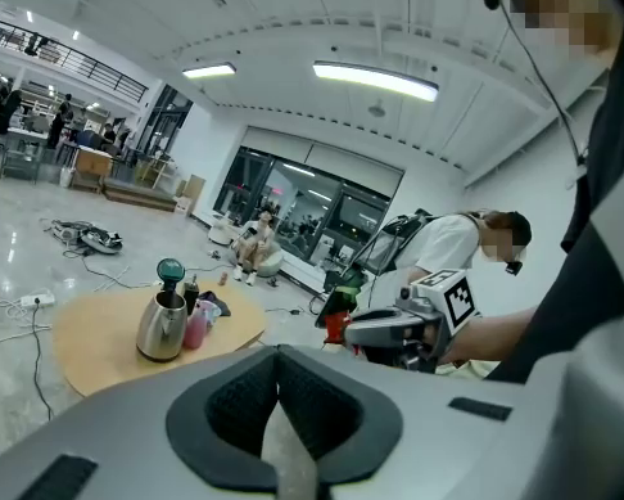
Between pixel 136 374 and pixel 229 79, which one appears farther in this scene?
pixel 229 79

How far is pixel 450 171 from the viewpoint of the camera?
2870 millimetres

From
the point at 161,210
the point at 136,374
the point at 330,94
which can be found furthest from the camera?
the point at 161,210

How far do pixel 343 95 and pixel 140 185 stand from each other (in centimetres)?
447.3

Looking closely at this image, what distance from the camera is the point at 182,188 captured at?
13.681 ft

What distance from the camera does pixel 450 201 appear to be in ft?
9.52

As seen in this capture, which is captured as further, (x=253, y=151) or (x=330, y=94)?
(x=253, y=151)

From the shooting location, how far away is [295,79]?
2342mm

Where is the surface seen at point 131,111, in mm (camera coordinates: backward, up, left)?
(-3109, 3822, 4550)

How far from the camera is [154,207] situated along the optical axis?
3.21 meters

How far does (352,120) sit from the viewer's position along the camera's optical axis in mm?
3007

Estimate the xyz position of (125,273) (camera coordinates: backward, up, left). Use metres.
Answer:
(-1.213, -0.196, 1.620)

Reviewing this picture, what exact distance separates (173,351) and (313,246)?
3.36m

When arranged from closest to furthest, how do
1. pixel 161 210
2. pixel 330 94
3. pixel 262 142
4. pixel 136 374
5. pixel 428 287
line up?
pixel 428 287 < pixel 136 374 < pixel 330 94 < pixel 161 210 < pixel 262 142

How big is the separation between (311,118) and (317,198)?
1629mm

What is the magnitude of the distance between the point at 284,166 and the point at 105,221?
11.122ft

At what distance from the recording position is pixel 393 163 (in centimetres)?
313.8

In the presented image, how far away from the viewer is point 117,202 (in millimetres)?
2389

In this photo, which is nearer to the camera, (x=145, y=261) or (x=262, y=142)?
(x=145, y=261)

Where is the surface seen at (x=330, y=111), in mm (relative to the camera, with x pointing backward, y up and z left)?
(-2979, 2380, -392)

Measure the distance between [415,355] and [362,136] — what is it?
12.456 feet

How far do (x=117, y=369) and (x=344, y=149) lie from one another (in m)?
3.95

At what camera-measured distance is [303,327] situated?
2.12 m
